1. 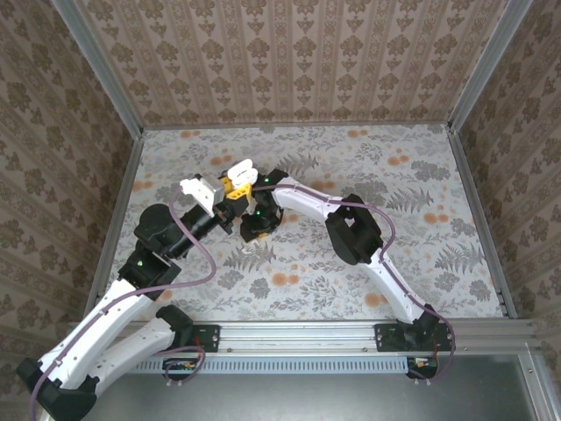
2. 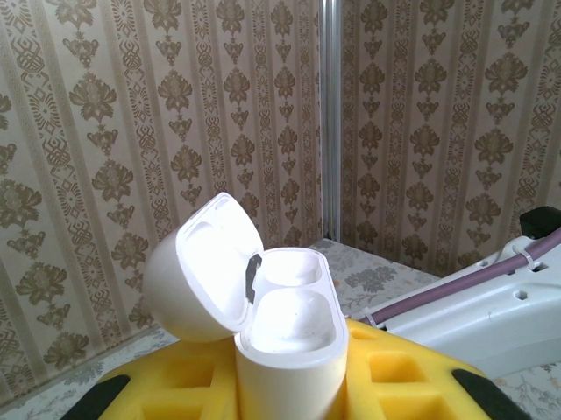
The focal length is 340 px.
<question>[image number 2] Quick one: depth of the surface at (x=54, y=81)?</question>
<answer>around 49.5 centimetres</answer>
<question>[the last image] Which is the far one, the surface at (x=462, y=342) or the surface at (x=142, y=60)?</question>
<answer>the surface at (x=142, y=60)</answer>
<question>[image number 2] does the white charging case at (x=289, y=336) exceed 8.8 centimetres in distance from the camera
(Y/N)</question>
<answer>N</answer>
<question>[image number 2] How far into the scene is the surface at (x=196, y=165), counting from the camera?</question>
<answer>around 69.2 centimetres</answer>
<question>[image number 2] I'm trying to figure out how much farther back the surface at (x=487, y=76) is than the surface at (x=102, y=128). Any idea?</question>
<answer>around 9.5 centimetres</answer>
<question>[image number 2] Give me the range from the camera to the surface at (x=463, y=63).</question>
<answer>around 67.2 centimetres</answer>
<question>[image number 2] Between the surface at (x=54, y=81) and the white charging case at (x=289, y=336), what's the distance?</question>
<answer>around 58.6 centimetres</answer>
